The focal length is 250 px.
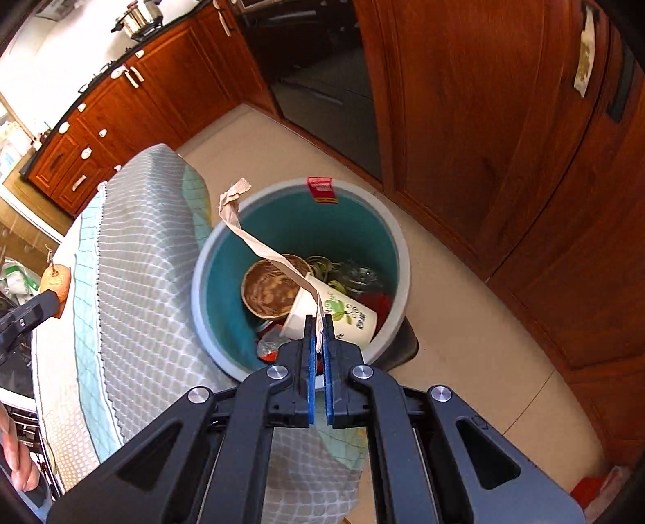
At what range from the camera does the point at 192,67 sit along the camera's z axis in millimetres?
874

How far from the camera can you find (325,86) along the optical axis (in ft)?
1.696

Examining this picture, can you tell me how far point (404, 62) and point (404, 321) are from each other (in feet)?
1.487

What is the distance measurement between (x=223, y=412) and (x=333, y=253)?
323mm

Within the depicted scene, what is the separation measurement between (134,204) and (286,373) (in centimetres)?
34.8

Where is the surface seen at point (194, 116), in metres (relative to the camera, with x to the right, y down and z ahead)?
(-0.710, -0.809, 1.098)

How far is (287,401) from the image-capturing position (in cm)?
6.9

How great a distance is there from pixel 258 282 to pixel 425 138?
0.379 m

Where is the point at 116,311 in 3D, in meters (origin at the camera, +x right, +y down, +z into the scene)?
(-0.230, 0.056, 0.207)

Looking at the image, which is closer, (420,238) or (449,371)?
(449,371)

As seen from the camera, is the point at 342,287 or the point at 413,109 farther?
the point at 413,109

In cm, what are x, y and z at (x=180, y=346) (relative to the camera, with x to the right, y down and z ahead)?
(-11.3, 6.8, 17.0)

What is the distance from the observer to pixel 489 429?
0.155 ft

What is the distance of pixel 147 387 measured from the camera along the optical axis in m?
0.158

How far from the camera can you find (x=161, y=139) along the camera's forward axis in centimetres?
106.3

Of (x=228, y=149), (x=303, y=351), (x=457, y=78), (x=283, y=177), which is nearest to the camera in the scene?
(x=303, y=351)

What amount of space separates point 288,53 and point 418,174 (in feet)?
1.578

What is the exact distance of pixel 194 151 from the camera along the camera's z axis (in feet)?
3.992

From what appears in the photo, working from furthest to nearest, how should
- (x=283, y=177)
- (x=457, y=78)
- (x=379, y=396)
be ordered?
(x=283, y=177), (x=457, y=78), (x=379, y=396)

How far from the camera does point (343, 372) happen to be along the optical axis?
0.269 ft

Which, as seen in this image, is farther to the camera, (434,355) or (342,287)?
(434,355)

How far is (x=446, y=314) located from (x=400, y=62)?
568 millimetres

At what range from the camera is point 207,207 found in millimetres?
521
